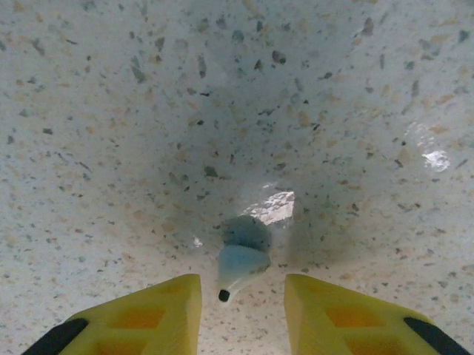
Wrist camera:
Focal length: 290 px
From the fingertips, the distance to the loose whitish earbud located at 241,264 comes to 1.0 cm.
